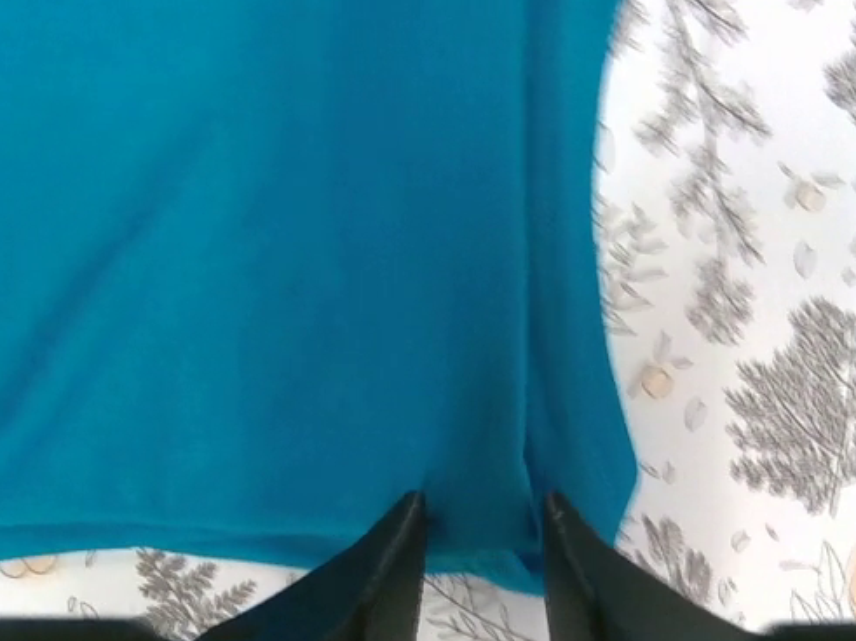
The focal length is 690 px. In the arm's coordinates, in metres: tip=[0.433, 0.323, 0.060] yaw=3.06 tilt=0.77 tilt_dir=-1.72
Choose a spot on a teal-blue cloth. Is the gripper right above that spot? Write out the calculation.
Teal-blue cloth: at (265, 262)
Going straight down, the gripper lands at: (478, 487)
Gap right in the image ≈ -0.048 m
Gap up in the image ≈ 0.053 m
Image right, in the arm's axes = (cos(yaw), sin(yaw)) = (cos(3.06), sin(3.06)) = (-0.997, 0.082)
Image up, in the arm's axes = (-sin(yaw), cos(yaw)) = (-0.082, -0.997)
Move = gap right · image right + gap up · image up = -0.048 · (-0.997, 0.082) + 0.053 · (-0.082, -0.997) = (0.044, -0.057) m
Target = tip + move = (0.433, 0.323) + (0.044, -0.057) = (0.477, 0.266) m
Length of the move = √(0.044² + (-0.057)²) = 0.072 m
Lined up (within 0.02 m)? 0.072 ≥ 0.02, so no
